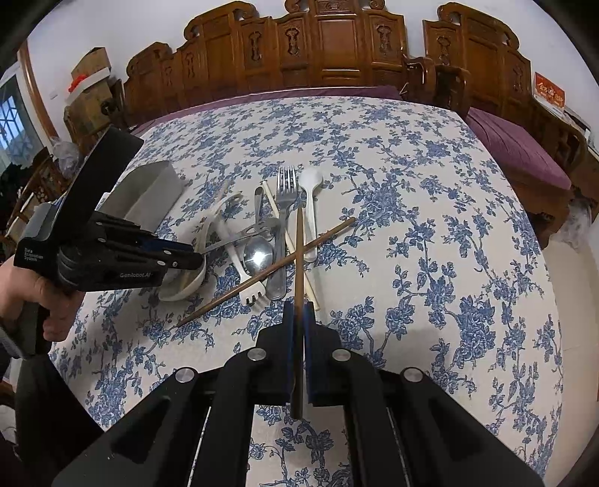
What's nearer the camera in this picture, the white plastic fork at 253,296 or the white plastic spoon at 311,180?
Pretty sure it's the white plastic fork.
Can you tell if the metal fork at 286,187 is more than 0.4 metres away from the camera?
no
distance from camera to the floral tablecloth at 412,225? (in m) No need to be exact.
About 0.23 metres.
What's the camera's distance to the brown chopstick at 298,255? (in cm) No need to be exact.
Somewhere near 18 centimetres.
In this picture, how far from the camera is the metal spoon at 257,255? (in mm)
Maybe 234 millimetres.
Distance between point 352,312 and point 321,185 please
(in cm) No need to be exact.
I get 17 centimetres.
